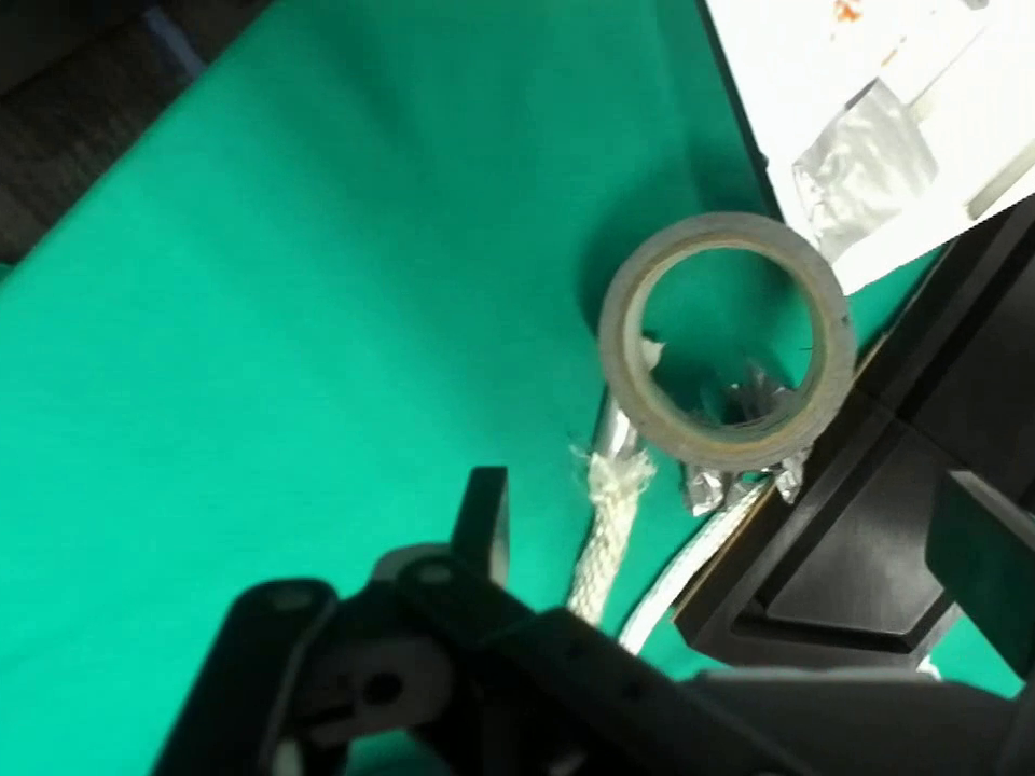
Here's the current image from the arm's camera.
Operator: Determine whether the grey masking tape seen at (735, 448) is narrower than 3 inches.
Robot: No.
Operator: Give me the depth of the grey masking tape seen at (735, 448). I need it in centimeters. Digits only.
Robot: 32.2
